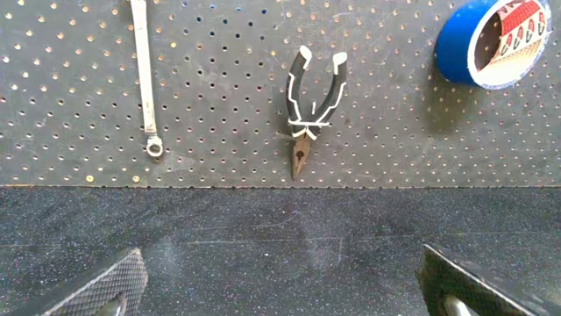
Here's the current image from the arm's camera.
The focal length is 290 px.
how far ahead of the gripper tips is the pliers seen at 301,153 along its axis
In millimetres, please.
254 mm or so.
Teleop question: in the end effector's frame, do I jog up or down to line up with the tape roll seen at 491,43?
In gripper coordinates, the vertical direction toward the tape roll seen at 491,43 is up.
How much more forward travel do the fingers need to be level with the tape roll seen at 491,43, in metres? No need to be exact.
0.30 m more.
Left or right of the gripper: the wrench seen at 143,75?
I'd say left.
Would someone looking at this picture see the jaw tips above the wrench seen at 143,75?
No.
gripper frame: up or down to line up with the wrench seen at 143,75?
In the gripper frame, the vertical direction toward the wrench seen at 143,75 is up.
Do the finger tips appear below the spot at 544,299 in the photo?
No.
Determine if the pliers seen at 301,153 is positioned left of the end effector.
No.
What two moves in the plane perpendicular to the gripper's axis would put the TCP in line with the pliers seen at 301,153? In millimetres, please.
The sideways and vertical offset from the gripper's axis to the pliers seen at 301,153 is 17 mm right and 80 mm down.
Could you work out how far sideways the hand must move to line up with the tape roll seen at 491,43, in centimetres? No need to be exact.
24 cm right to line up with the tape roll seen at 491,43.
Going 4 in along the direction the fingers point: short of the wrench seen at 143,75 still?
Yes.
